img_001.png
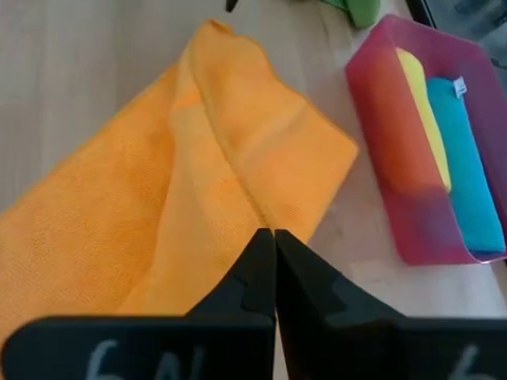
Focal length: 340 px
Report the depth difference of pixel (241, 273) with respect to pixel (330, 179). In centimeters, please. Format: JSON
{"result_cm": -23.8}
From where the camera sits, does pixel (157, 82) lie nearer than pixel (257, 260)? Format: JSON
{"result": false}
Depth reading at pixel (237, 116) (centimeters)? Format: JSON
{"result_cm": 27.8}
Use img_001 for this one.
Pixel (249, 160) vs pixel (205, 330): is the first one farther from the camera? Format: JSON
{"result": true}
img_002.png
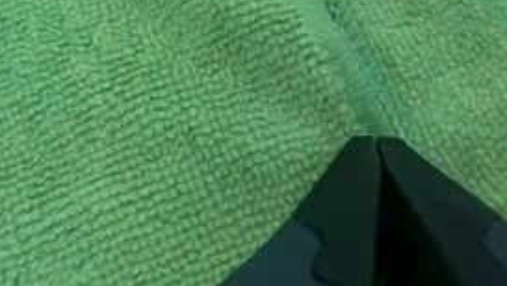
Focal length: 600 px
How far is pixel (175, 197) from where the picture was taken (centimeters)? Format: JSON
{"result_cm": 11.1}
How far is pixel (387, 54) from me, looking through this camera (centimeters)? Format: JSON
{"result_cm": 11.0}
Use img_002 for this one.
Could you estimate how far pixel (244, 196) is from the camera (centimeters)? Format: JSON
{"result_cm": 10.9}
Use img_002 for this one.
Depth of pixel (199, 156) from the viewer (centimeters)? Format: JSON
{"result_cm": 11.2}
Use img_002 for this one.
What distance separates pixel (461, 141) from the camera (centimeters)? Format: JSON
{"result_cm": 10.2}
